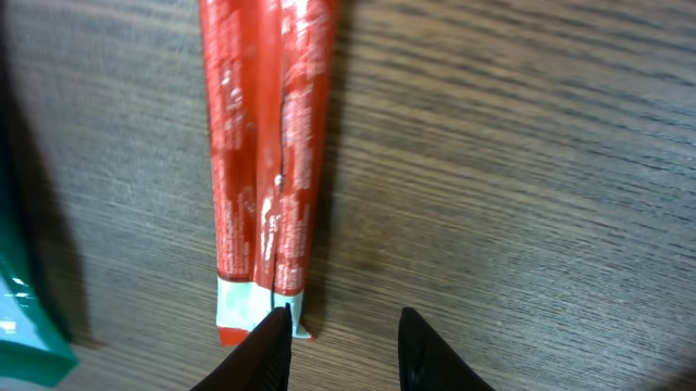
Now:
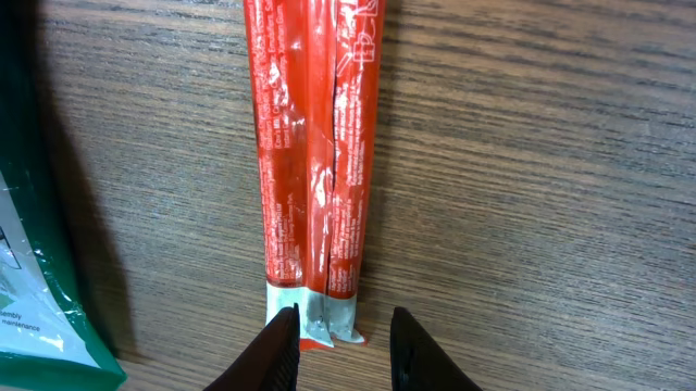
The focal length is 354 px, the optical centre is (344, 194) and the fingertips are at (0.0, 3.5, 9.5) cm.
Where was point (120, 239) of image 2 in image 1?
[76, 225]
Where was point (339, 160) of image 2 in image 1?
[287, 163]
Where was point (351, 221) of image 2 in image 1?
[297, 222]
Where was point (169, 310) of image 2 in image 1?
[123, 297]
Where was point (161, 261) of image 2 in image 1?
[117, 249]
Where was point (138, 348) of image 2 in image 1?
[92, 333]
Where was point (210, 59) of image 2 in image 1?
[169, 56]
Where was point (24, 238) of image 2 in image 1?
out of view
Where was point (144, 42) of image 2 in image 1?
[104, 35]
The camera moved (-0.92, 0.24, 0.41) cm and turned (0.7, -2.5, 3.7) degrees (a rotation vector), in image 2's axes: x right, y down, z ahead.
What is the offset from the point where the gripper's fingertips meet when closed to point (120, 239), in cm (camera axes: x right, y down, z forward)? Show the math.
Same point in image 1: (76, 225)
Lens distortion: small
Without the rotation = (76, 225) rotated by (-0.7, 2.5, -3.7) degrees = (102, 245)
Shift in x = 102 - 120 = -18 px
Pixels from centre = 102 - 344 = -242 px
Depth = (focal length · move right - pixels from centre · move ahead) / shift = (354 · (-0.92) - (-242) · 0.41) / (-18) = (-325.68 - (-99.22)) / (-18) = -226.46 / (-18) = 12.6 cm
Right of the camera = (x - centre x) · depth / focal length = (120 - 344) · 12.6 / 354 = -8.0 cm
Down from the camera = (y - centre y) · depth / focal length = (239 - 194) · 12.6 / 354 = 1.6 cm
From the fingertips = (right, down, depth) - fingertips = (-8.0, 1.6, 12.6) - (0.0, 3.5, 9.5) = (-8.0, -1.9, 3.1) cm
Between the fingers? no
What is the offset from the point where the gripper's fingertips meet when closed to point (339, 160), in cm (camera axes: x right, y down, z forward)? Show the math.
Same point in image 1: (287, 163)
Lens distortion: small
Without the rotation = (287, 163) rotated by (-0.7, 2.5, -3.7) degrees = (301, 171)
Shift in x = 301 - 339 = -38 px
Pixels from centre = 301 - 344 = -43 px
Depth = (focal length · move right - pixels from centre · move ahead) / shift = (354 · (-0.92) - (-43) · 0.41) / (-38) = (-325.68 - (-17.63)) / (-38) = -308.05 / (-38) = 8.1 cm
Right of the camera = (x - centre x) · depth / focal length = (339 - 344) · 8.1 / 354 = -0.1 cm
Down from the camera = (y - centre y) · depth / focal length = (160 - 194) · 8.1 / 354 = -0.8 cm
From the fingertips = (right, down, depth) - fingertips = (-0.1, -0.8, 8.1) - (0.0, 3.5, 9.5) = (-0.1, -4.3, -1.4) cm
Between the fingers? no
